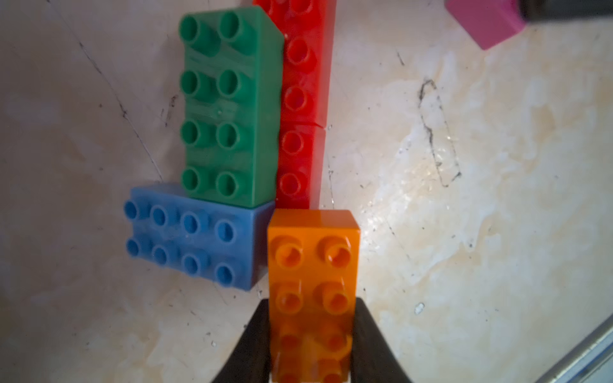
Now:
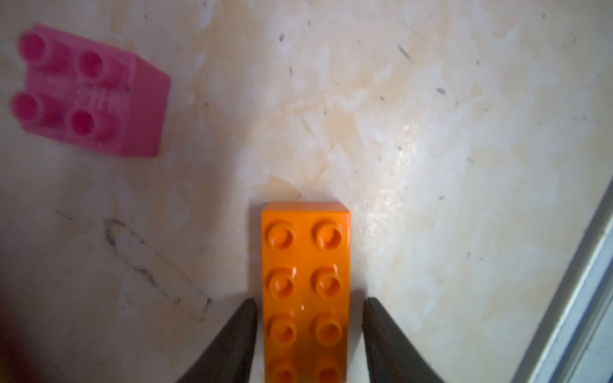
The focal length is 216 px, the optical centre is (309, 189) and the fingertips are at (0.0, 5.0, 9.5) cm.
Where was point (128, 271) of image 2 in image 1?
[419, 124]
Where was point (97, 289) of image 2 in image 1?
[391, 127]
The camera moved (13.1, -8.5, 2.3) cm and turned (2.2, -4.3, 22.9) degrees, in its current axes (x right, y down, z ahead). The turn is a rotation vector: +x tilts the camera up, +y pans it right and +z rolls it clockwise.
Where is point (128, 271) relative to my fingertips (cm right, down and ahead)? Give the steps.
Match in image 1: (419, 124)
Lens distortion: small
With the camera's turn undone = (419, 124) rotated by (-2.2, 4.3, -22.9) degrees = (404, 89)
Shift in x = 404 - 128 = 276 px
Pixels from centre = 404 - 309 = 95 px
Depth = (focal length × move right - pixels from centre × move ahead) / shift = (216 × 13.1 - 95 × 2.3) / 276 = (2829.6 - 218.5) / 276 = 2611.1 / 276 = 9.5 cm
Right of the camera ≈ -8.0 cm
Down from the camera ≈ 3.4 cm
Offset = (right, down, depth) - fingertips = (-8.0, 3.4, 9.5) - (0.0, 5.0, 9.5) = (-8.0, -1.6, 0.0) cm
Would the fingertips close on that exact spot? no
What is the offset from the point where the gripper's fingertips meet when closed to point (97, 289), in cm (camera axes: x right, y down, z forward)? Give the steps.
Match in image 1: (391, 127)
Lens distortion: small
With the camera's turn undone = (391, 127) rotated by (-2.2, 4.3, -22.9) degrees = (379, 104)
Shift in x = 379 - 97 = 282 px
Pixels from centre = 379 - 309 = 70 px
Depth = (focal length × move right - pixels from centre × move ahead) / shift = (216 × 13.1 - 70 × 2.3) / 282 = (2829.6 - 161) / 282 = 2668.6 / 282 = 9.5 cm
Right of the camera ≈ -9.3 cm
Down from the camera ≈ 4.1 cm
Offset = (right, down, depth) - fingertips = (-9.3, 4.1, 9.5) - (0.0, 5.0, 9.5) = (-9.3, -0.9, 0.0) cm
Would the fingertips close on that exact spot? no
